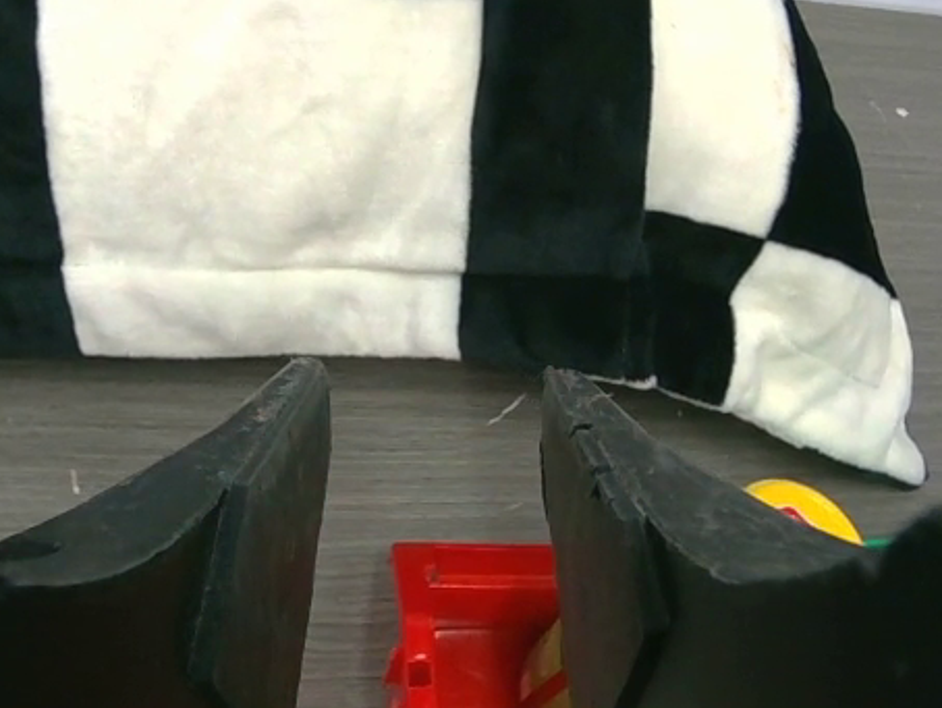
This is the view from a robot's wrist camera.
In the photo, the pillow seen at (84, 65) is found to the left of the gripper.
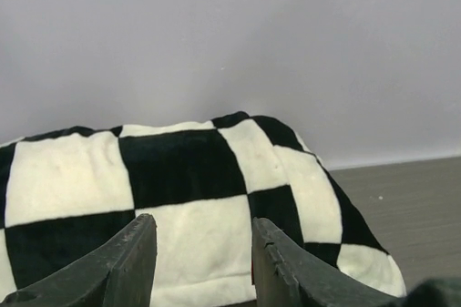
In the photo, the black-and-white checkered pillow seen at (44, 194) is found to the left of the gripper.
